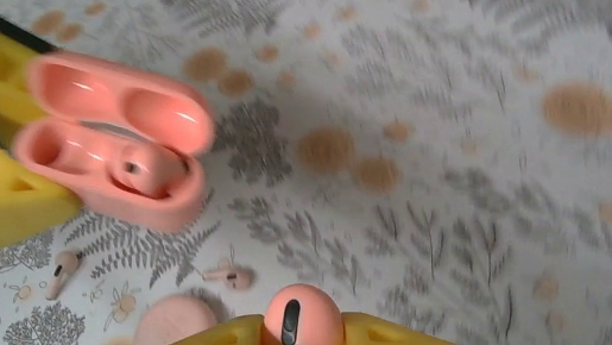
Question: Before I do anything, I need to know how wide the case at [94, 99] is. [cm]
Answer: 5.4 centimetres

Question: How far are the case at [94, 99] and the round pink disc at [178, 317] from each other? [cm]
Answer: 16.2 centimetres

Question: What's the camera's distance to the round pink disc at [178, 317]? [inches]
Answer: 10.4 inches

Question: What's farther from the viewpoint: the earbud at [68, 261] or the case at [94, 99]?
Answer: the earbud

